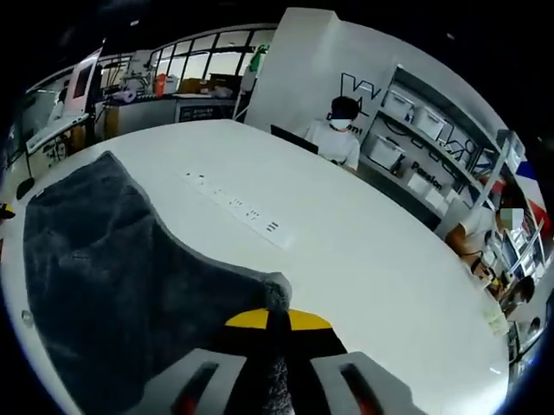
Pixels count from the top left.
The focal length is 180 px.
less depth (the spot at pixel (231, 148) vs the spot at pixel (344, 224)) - the spot at pixel (344, 224)
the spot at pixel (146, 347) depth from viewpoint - 0.105 meters
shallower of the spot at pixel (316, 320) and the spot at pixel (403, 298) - the spot at pixel (316, 320)
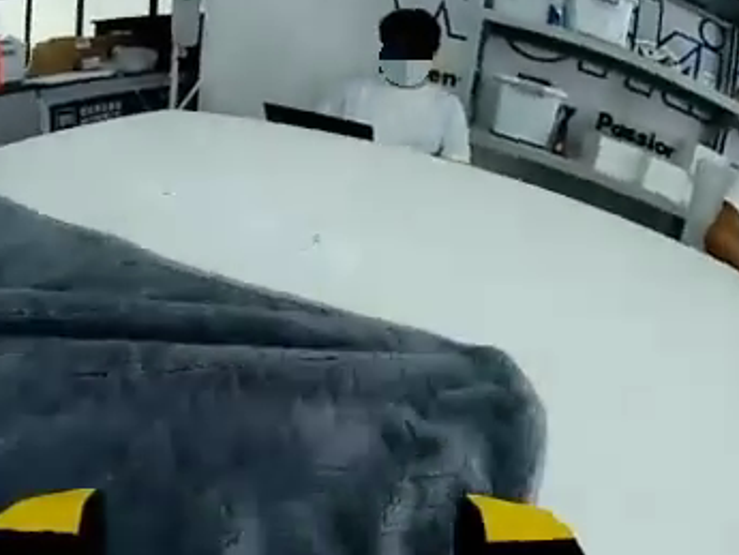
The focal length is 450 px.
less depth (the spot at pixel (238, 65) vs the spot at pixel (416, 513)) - the spot at pixel (416, 513)
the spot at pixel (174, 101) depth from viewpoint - 2.349 meters
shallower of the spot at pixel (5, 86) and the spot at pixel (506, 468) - the spot at pixel (506, 468)
